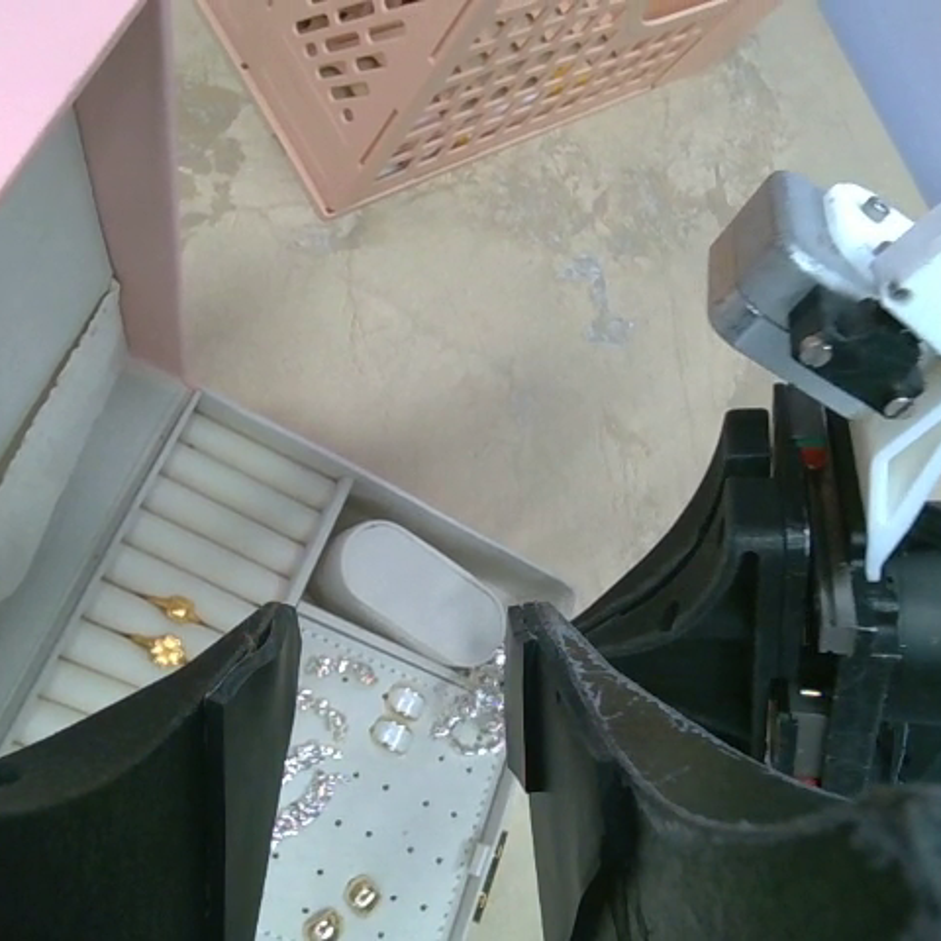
Prompt: What's the depth to the earring card near (398,824)?
A) 0.294 m
B) 1.322 m
C) 0.623 m
Response: A) 0.294 m

Prompt: Tell me the sideways offset of the earring card near (398,824) relative to the end effector.
Response: Left by 0.013 m.

